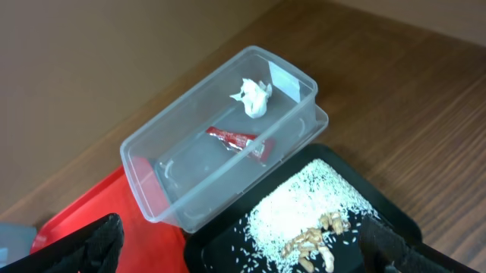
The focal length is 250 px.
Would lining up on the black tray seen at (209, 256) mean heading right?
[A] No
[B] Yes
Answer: A
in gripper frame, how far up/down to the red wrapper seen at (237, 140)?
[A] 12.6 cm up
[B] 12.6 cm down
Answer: B
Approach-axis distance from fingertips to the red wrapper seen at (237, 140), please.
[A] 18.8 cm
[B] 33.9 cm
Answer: B
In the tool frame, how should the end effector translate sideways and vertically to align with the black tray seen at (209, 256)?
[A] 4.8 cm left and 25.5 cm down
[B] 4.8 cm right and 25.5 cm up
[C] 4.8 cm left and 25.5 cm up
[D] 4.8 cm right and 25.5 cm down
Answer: A
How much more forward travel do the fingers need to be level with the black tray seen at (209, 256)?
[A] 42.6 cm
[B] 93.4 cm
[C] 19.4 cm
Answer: C
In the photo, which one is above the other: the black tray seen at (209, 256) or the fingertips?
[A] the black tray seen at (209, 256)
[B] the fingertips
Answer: B
